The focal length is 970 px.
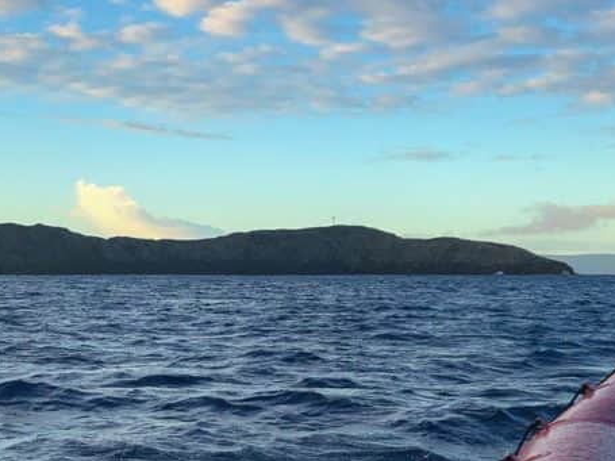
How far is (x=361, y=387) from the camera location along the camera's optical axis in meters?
17.8

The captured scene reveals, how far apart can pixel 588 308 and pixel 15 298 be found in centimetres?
3712

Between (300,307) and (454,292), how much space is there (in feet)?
105

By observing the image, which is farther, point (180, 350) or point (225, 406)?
point (180, 350)

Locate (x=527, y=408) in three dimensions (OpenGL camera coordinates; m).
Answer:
(3.34, -2.78, -15.40)

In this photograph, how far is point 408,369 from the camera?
21074 millimetres

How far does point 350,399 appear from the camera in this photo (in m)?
16.1

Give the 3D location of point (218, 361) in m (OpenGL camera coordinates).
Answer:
(-2.08, -3.07, -22.53)

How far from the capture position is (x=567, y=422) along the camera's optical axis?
581cm

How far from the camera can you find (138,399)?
52.5 feet

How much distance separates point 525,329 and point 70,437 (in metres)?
25.6

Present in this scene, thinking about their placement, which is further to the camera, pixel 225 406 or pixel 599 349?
pixel 599 349

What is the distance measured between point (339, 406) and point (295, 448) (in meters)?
3.46

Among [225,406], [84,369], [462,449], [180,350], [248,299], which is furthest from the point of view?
[248,299]

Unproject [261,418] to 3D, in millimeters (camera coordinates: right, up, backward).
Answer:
(-669, -2779, -14220)

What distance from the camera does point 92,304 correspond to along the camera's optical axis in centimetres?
5538

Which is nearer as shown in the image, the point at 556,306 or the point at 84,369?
the point at 84,369

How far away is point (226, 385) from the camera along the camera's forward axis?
1777 centimetres

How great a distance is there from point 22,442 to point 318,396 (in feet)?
18.8

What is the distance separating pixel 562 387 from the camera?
60.4ft

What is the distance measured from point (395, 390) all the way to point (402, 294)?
59392 millimetres

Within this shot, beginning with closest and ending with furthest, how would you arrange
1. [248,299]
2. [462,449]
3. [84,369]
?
[462,449]
[84,369]
[248,299]

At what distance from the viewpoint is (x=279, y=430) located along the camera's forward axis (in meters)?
13.2
